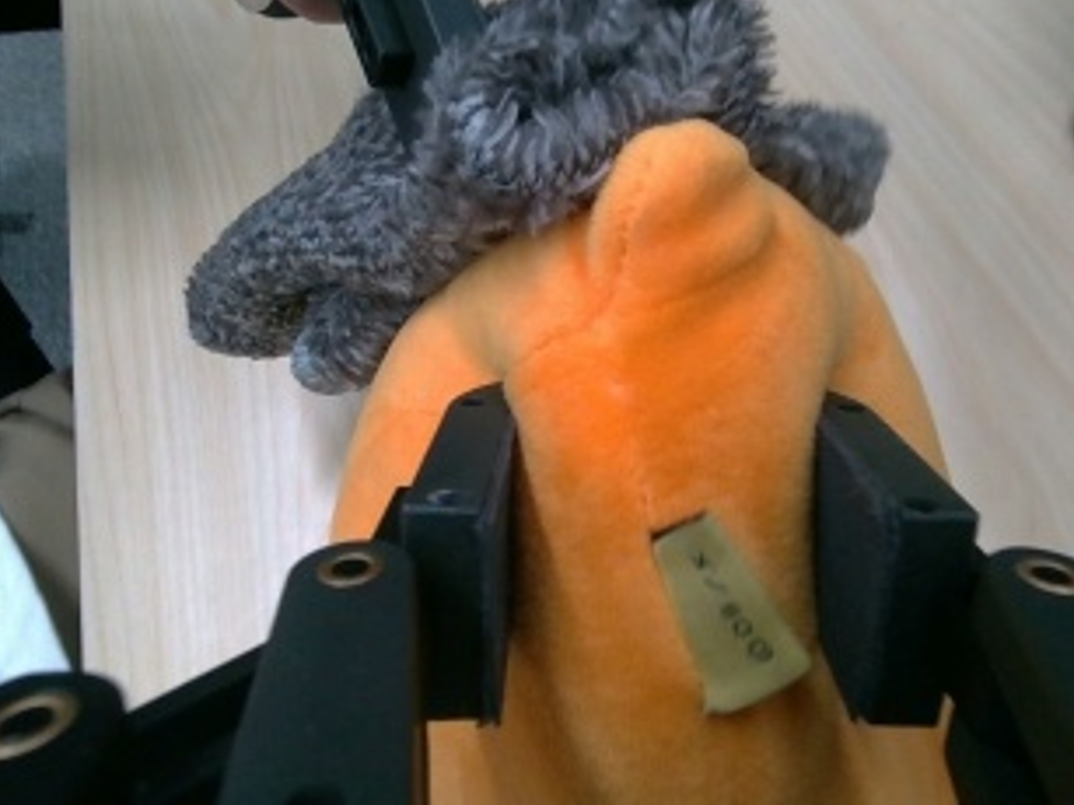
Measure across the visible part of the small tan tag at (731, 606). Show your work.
Actual span ≈ 2.0 cm
Edges: (701, 516), (762, 698)
Span in the image = sqrt((762 - 701)^2 + (698 - 516)^2) = 192 px
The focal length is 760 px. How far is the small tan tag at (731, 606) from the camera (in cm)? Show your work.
Distance = focal length * actual span / span in the image = 760 * 2.0 / 192 = 7.9 cm
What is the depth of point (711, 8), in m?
0.114
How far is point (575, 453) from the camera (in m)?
0.084
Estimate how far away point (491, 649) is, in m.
0.072
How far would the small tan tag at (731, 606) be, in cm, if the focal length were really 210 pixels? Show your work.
Distance = focal length * actual span / span in the image = 210 * 2.0 / 192 = 2.2 cm
